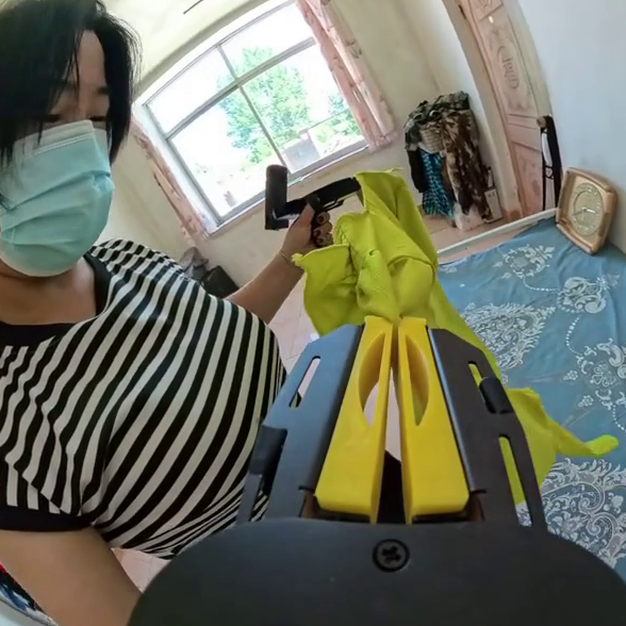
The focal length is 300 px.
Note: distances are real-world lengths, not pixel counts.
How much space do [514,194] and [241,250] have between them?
304.8 cm

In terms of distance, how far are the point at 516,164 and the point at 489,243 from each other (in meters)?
0.936

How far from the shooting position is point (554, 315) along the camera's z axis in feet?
2.724

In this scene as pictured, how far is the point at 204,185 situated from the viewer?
3.482m

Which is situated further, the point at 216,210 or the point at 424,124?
the point at 216,210

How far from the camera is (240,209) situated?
3.565 m

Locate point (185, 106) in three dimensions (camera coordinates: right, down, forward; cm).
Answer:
(-159.9, -232.2, 291.1)

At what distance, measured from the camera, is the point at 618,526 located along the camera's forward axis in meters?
0.316

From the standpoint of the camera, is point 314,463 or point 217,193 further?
point 217,193

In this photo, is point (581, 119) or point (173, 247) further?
point (173, 247)

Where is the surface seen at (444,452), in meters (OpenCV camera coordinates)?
(0.030, 0.034, 0.062)

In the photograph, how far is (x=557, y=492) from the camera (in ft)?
1.572

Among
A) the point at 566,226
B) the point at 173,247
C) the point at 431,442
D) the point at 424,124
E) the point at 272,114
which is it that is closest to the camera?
the point at 431,442

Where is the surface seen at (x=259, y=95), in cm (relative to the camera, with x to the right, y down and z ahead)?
(-70.3, -230.6, 277.1)

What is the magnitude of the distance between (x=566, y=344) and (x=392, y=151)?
2621 millimetres

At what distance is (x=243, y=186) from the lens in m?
3.443

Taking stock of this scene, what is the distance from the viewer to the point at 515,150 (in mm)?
1568

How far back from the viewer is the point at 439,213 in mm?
2576

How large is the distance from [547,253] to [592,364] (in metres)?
0.631

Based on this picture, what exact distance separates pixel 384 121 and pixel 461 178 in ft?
3.402

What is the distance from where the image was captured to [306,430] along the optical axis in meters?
0.074

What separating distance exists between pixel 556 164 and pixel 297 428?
5.608 ft

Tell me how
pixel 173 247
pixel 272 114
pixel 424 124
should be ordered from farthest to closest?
pixel 173 247, pixel 272 114, pixel 424 124
